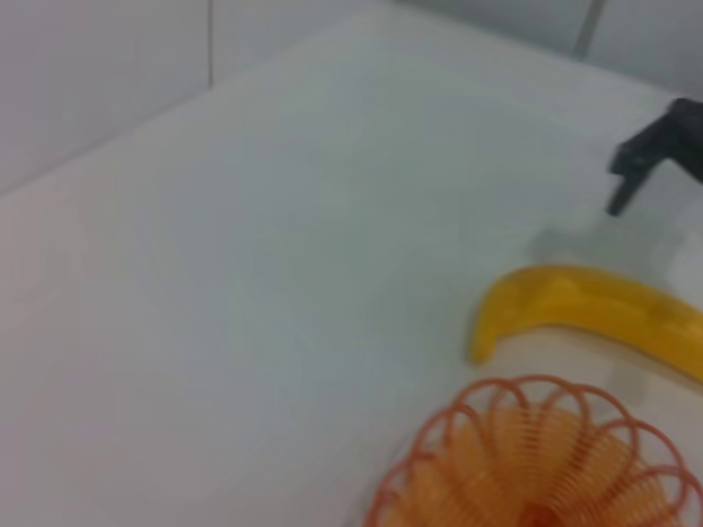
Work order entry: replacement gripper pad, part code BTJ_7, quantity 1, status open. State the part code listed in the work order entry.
BTJ_7
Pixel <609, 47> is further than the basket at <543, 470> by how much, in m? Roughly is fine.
Roughly 0.52 m
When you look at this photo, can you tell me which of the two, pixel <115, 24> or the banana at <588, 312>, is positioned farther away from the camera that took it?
Pixel <115, 24>
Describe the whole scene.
A yellow banana lies on a plain white surface near an orange and reddish-brown woven basket with a looped rim. A dark gripper-like part reaches in from the right, and pale panels stand along the back. The picture is somewhat blurry.
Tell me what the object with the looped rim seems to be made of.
It seems to be woven from wicker or thin plastic strands.
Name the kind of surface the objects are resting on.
A plain, smooth white surface
